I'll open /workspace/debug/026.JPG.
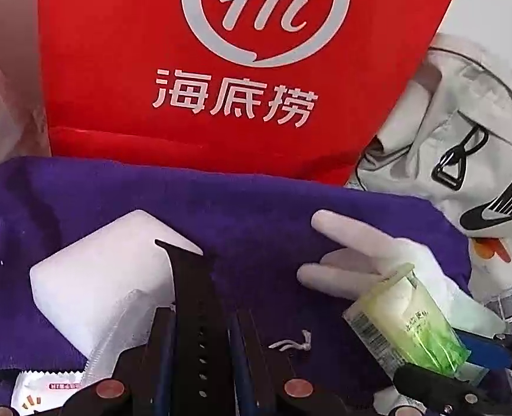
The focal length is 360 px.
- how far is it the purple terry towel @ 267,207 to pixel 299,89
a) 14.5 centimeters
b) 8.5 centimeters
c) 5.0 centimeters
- b
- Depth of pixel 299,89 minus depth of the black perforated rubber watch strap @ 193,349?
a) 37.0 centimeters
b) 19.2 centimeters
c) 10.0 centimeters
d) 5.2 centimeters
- c
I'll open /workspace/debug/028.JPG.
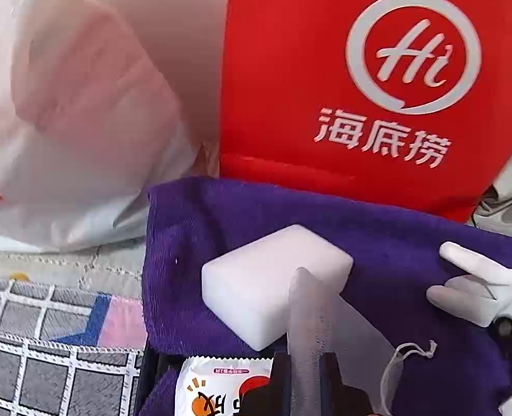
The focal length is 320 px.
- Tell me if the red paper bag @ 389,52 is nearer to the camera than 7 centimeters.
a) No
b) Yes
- a
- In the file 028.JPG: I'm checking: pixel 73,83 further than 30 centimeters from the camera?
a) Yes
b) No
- b
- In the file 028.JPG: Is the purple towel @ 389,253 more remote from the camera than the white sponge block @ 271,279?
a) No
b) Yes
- b
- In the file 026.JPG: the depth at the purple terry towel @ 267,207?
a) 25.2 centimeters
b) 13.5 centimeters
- a
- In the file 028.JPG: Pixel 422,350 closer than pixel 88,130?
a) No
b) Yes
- a
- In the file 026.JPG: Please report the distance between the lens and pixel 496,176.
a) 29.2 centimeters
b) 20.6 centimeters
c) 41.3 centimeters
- a
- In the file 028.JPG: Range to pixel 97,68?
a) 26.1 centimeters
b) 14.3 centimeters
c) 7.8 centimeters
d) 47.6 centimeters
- b
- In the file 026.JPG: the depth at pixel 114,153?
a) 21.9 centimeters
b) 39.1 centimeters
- a
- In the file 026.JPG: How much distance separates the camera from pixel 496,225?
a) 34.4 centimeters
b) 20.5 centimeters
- a
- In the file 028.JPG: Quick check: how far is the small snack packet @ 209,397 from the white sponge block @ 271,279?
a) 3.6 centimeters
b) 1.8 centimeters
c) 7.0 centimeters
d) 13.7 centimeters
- c
